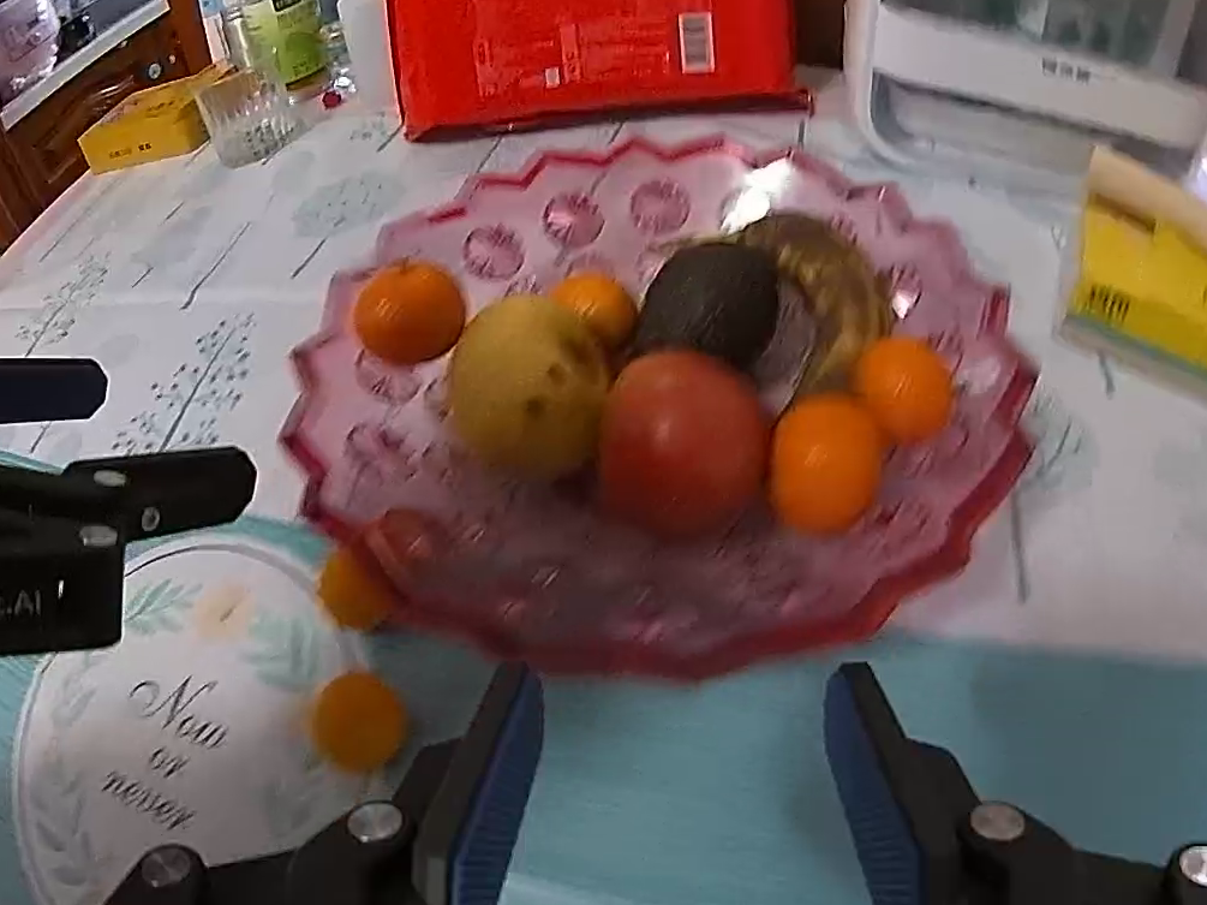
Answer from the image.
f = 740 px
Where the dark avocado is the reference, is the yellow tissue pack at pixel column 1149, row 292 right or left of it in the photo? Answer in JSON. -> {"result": "right"}
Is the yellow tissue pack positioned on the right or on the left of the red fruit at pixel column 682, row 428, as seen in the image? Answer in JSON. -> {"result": "right"}
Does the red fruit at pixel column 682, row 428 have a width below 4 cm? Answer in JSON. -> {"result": false}
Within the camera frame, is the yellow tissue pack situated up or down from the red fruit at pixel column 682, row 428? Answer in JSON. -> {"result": "up"}
